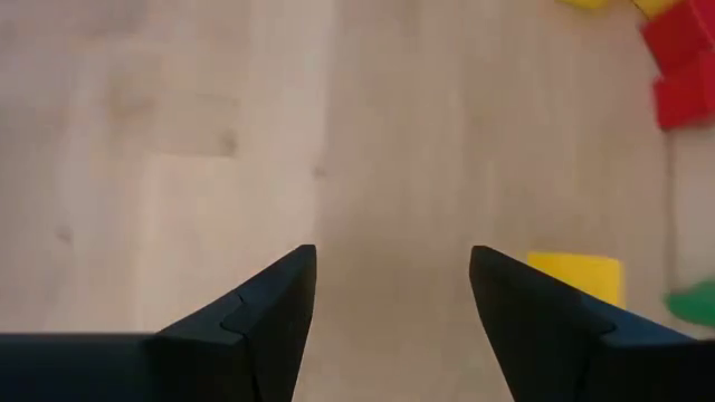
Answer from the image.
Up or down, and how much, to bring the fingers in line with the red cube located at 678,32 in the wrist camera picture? Up: 7.6 centimeters
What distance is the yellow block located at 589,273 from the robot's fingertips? 10.3 centimeters
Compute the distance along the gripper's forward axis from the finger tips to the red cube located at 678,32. 10.9 centimeters
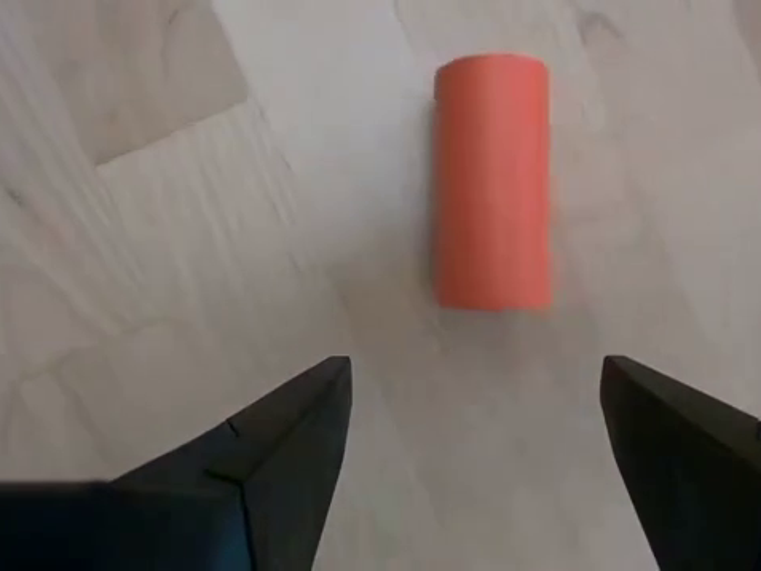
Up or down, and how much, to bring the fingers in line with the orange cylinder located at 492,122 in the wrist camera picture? Up: 4.9 centimeters
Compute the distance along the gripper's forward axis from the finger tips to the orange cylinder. 3.0 centimeters
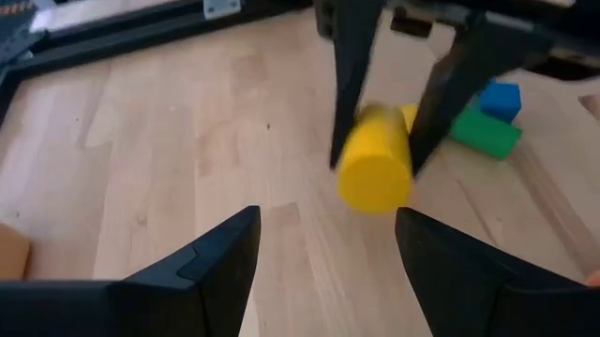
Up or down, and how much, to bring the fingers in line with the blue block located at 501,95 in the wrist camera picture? Up: 2.9 centimeters
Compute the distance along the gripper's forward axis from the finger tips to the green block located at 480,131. 15.4 centimeters
